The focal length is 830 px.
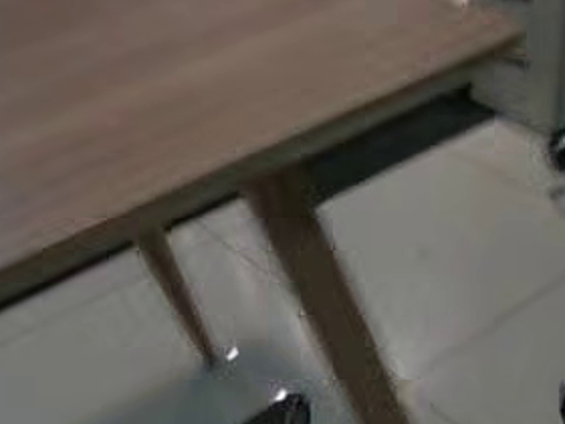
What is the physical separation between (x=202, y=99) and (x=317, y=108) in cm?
6.6

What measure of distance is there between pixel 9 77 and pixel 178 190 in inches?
7.29

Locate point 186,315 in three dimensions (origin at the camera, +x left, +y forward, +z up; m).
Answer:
(0.134, 1.197, -0.150)

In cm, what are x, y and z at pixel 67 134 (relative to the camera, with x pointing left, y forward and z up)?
(10.8, 44.4, 3.8)

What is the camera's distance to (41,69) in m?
0.520

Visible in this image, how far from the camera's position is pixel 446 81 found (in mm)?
443

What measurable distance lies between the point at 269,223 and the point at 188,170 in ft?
0.545

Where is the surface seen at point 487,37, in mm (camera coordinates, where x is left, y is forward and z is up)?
(-114, 461, 96)

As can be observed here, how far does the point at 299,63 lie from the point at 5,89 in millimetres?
170

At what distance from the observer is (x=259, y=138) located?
408 mm

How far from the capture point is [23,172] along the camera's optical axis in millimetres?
415

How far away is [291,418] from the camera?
95mm

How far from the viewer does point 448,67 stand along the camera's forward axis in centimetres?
44.1

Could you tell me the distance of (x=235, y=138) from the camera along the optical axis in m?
0.412

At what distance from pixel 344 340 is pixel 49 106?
0.861 feet

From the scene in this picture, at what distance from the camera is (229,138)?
41.3 cm

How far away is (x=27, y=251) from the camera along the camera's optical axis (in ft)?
1.167
